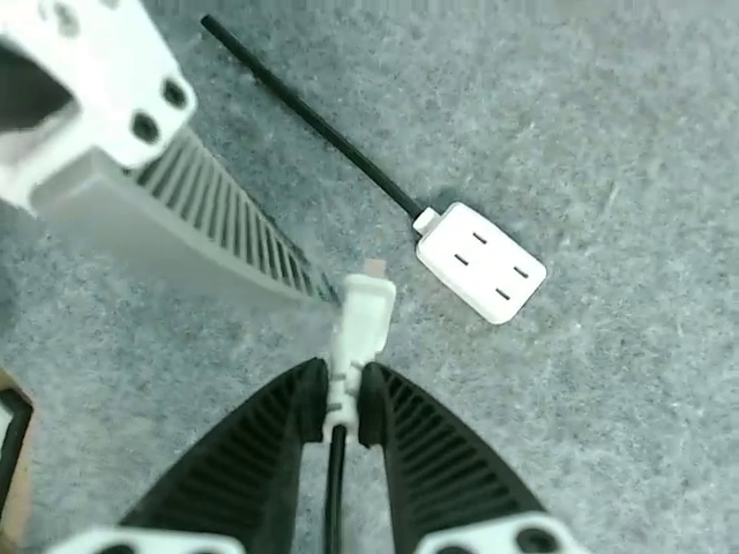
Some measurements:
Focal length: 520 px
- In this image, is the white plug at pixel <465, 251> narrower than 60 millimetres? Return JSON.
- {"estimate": true}
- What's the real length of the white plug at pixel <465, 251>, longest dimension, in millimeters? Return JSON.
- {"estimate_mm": 58}
